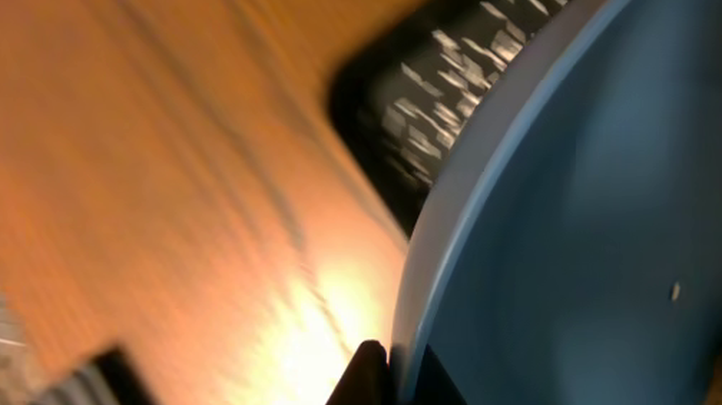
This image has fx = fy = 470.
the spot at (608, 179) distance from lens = 13.2 cm
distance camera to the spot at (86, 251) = 33.0 cm
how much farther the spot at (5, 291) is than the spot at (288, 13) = 6.5 cm
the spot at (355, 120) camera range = 27.5 cm
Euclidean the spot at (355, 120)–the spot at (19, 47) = 25.3 cm
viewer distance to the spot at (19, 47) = 34.2 cm
